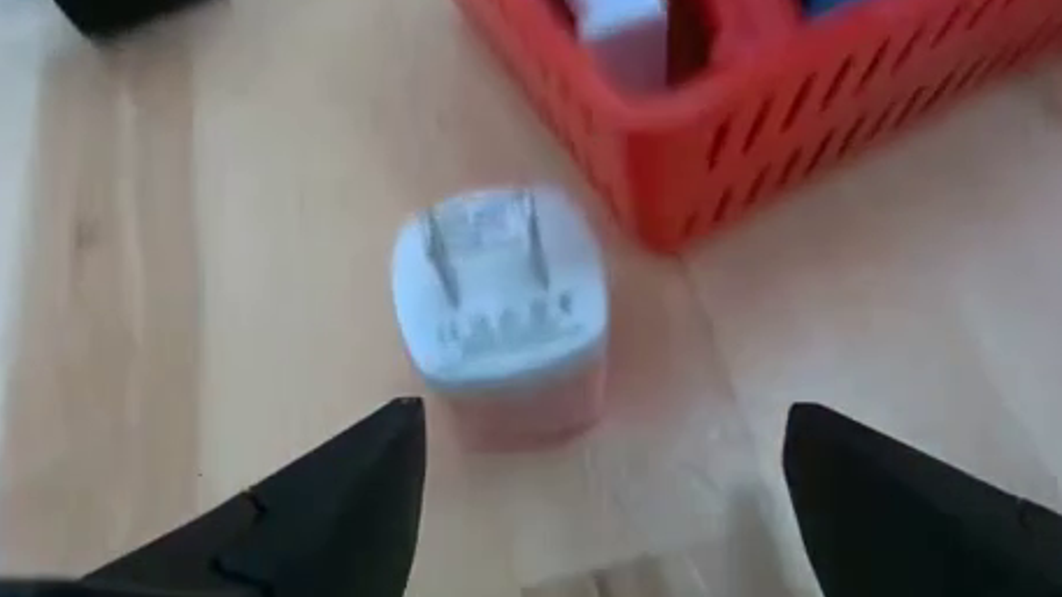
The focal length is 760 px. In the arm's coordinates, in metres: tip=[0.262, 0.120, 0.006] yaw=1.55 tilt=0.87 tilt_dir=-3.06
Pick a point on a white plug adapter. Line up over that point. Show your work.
White plug adapter: pixel (500, 310)
Where the gripper would land: (612, 474)
Error right in the image ≈ -0.014 m
Error up in the image ≈ 0.014 m
Image right, in the arm's axes = (cos(yaw), sin(yaw)) = (cos(1.55), sin(1.55)) = (0.021, 1.000)
Image up, in the arm's axes = (-sin(yaw), cos(yaw)) = (-1.000, 0.021)
Move = error right * image right + error up * image up = -0.014 * (0.021, 1.000) + 0.014 * (-1.000, 0.021) = (-0.014, -0.014) m
Target = tip + move = (0.262, 0.120) + (-0.014, -0.014) = (0.248, 0.106) m
Length of the move = sqrt((-0.014)^2 + (-0.014)^2) = 0.01980 m
Lined up to begin with (within 0.02 m)? 0.01980 < 0.02, so yes
